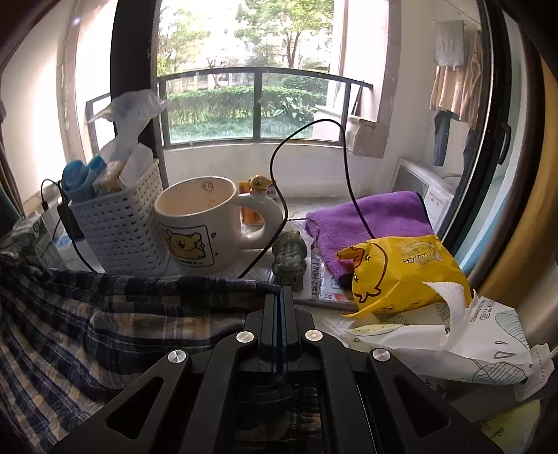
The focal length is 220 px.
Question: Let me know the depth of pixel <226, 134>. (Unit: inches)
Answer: I'd estimate 63.9 in.

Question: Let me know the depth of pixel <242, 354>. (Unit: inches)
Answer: I'd estimate 2.7 in.

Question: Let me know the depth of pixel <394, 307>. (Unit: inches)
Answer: I'd estimate 6.2 in.

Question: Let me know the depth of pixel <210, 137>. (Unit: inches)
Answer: I'd estimate 63.5 in.

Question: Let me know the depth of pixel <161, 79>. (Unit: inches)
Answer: I'd estimate 46.1 in.

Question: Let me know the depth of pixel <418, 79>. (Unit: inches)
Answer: I'd estimate 42.0 in.

